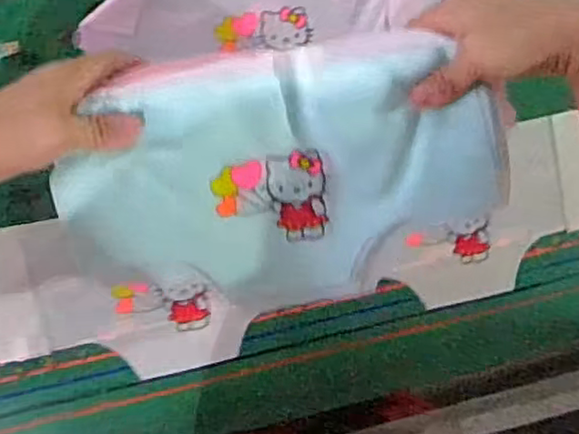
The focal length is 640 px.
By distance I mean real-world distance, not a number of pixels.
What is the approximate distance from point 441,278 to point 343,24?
25.3 cm

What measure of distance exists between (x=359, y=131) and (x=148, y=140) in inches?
5.67

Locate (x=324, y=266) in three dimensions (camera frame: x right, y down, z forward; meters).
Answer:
(0.026, 0.037, 0.474)

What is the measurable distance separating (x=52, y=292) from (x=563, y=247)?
481mm

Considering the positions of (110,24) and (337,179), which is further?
(110,24)

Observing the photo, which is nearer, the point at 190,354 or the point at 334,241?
the point at 334,241

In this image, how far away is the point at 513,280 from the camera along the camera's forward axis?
0.620m

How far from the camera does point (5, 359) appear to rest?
0.548 metres

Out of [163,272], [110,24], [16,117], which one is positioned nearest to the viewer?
[16,117]

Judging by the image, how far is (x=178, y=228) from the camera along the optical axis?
17.66 inches

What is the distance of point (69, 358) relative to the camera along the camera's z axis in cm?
56.3

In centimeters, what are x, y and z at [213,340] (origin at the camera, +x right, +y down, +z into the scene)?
(-7.0, 11.4, 57.9)

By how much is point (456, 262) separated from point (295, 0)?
0.286 metres

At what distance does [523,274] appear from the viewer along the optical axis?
62.6 cm

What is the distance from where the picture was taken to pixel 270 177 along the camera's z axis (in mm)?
460

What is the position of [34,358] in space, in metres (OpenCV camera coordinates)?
(-0.225, 0.126, 0.555)

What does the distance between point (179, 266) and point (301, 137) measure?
0.416 ft

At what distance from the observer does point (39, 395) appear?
55.3 cm

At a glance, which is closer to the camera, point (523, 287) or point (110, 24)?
point (110, 24)

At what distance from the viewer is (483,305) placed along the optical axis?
0.623m

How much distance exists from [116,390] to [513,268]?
39.1 centimetres

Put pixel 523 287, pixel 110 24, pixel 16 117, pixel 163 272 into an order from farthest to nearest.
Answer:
pixel 523 287 → pixel 110 24 → pixel 163 272 → pixel 16 117

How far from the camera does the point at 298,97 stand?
447mm
